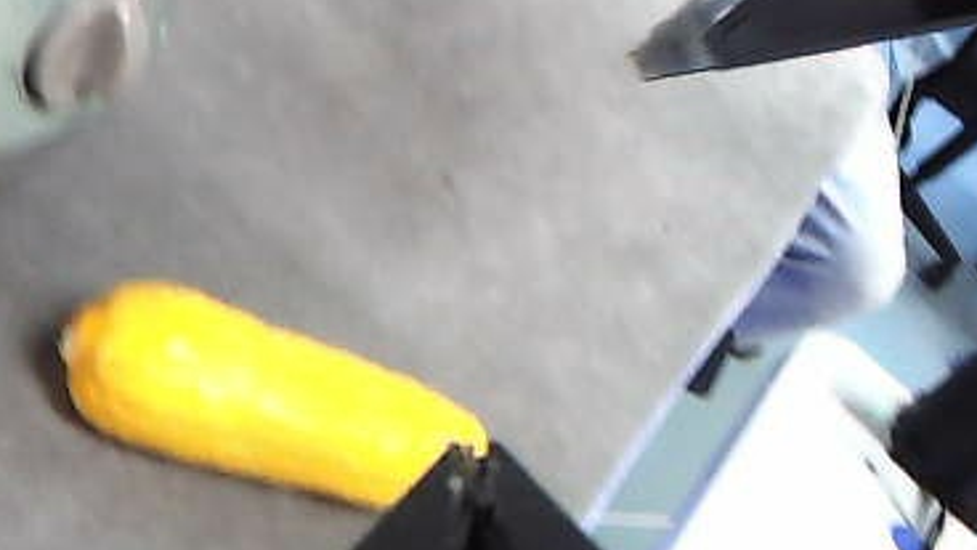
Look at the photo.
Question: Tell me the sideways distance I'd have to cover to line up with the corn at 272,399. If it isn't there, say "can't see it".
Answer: It comes to 56 millimetres left.

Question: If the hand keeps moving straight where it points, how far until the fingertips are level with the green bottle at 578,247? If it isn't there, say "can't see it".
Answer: can't see it

